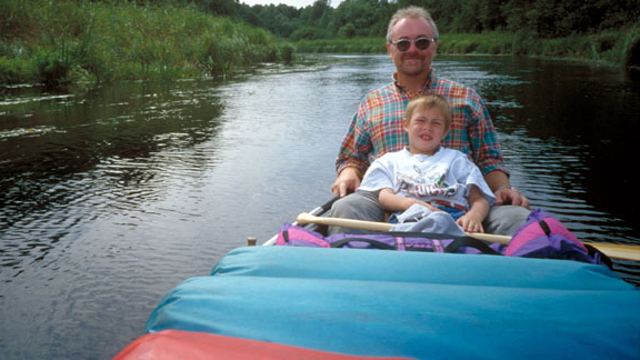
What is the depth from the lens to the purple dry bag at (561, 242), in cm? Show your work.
Opposite edges: (503, 249), (612, 263)
Actual span across the view ≈ 36.4 cm
Span in pixels = sqrt((612 - 503)^2 + (263 - 249)^2) = 110 px
Focal length ≈ 550 px
Distance = focal length * actual span / span in pixels = 550 * 36.4 / 110 = 182.0 cm
